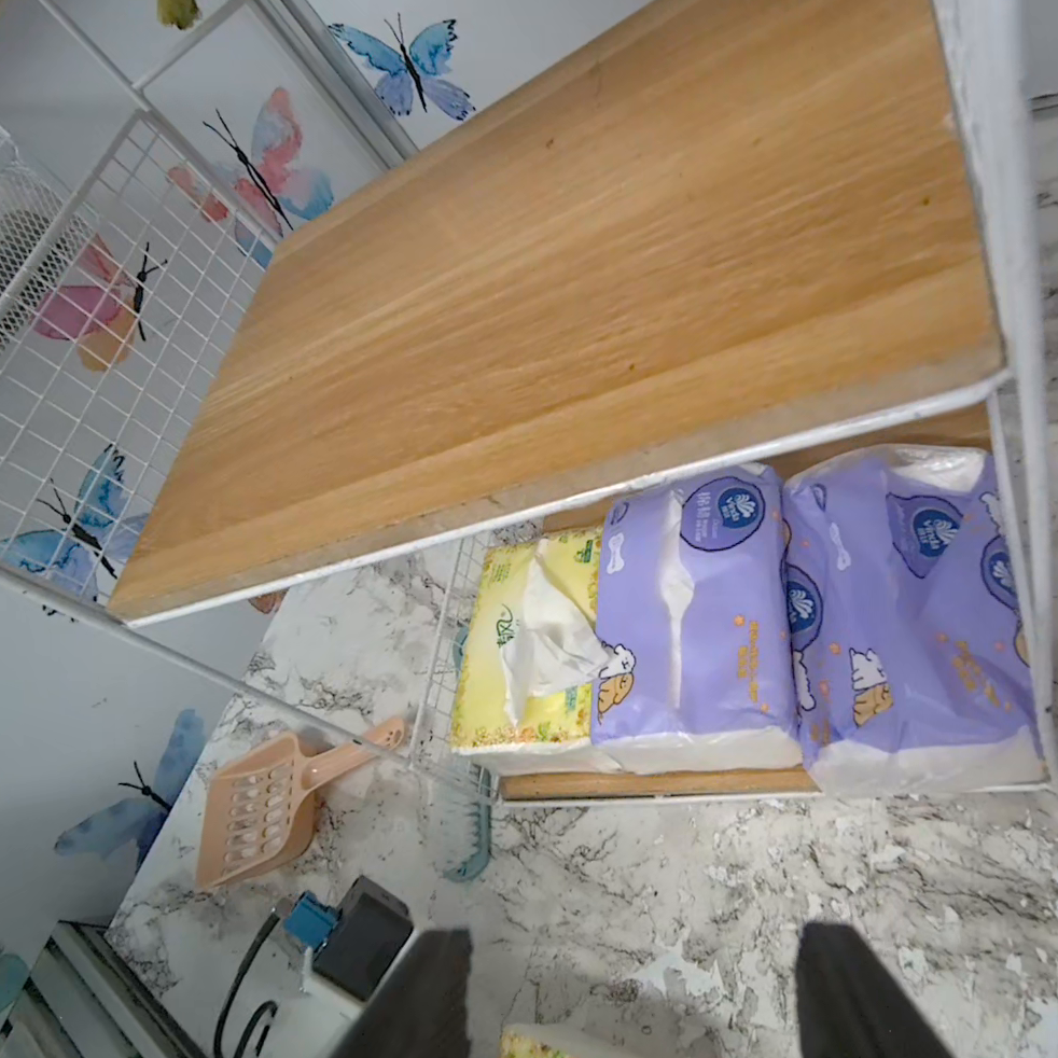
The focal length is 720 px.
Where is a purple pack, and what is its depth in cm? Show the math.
Location: (906, 632)
Edges: (886, 448), (924, 793)
Apparent size = √((924 - 886)² + (793 - 448)²) = 347 px
True size ≈ 15.7 cm
Distance from the camera = focal length · true size / apparent size = 720 · 15.7 / 347 = 32.6 cm
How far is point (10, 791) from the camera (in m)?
0.578
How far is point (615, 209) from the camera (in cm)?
20.1
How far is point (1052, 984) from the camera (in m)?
0.282
